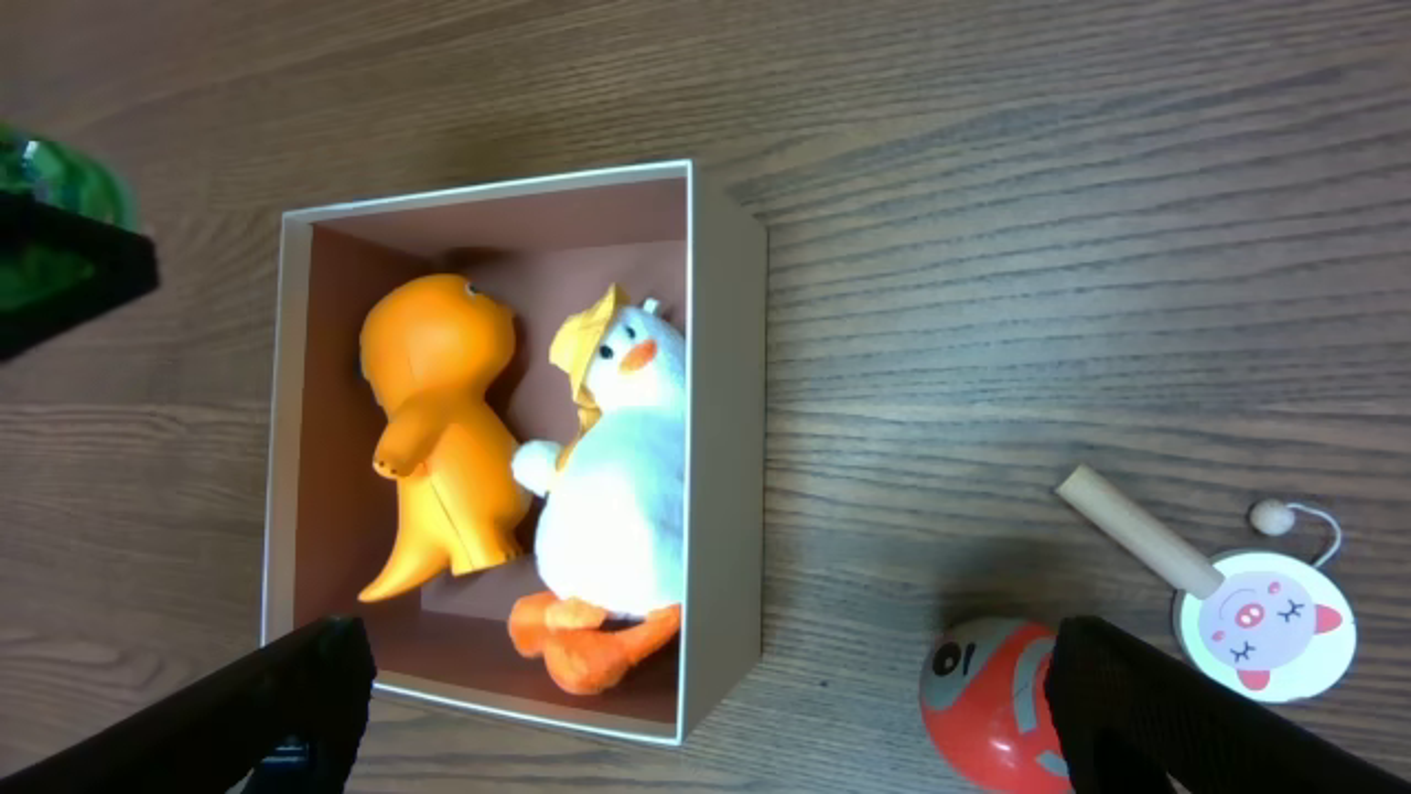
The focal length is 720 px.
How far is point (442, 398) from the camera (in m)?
0.313
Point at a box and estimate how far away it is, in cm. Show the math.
Location: (728, 442)
Opposite edges: (509, 716), (522, 178)
Size in pixels = √((522 − 509)² + (716 − 178)²) = 538 px
True size ≈ 19.5 cm
Distance from the camera = focal length × true size ÷ size in pixels = 720 × 19.5 ÷ 538 = 26.1 cm
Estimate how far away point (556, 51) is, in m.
0.367
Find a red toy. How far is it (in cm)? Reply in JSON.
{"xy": [1004, 695], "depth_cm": 22.4}
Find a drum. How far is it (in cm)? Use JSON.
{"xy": [1257, 623], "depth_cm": 23.9}
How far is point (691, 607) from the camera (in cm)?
23.3
